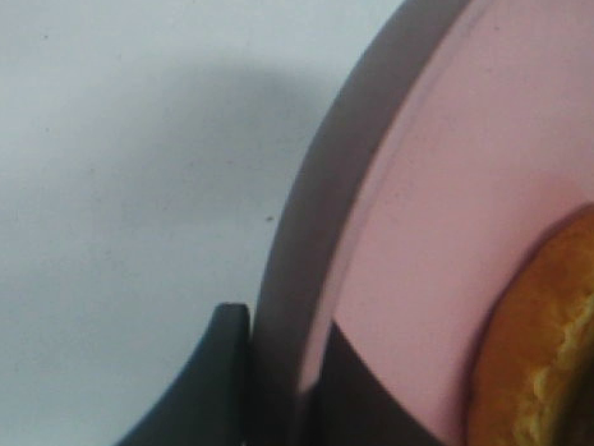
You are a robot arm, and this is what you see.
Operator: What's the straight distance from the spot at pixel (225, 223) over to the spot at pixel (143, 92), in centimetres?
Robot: 8.2 cm
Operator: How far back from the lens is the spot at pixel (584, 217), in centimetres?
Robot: 15.9 cm
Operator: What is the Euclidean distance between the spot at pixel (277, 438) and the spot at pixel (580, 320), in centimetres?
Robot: 8.3 cm
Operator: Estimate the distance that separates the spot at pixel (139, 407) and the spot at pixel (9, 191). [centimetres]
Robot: 13.0 cm
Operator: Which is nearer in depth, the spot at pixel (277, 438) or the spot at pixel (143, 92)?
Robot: the spot at pixel (277, 438)
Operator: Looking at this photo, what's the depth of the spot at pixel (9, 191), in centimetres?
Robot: 24.9 cm
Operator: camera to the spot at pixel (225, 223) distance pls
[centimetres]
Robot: 32.6 cm
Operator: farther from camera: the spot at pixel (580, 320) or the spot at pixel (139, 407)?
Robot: the spot at pixel (139, 407)
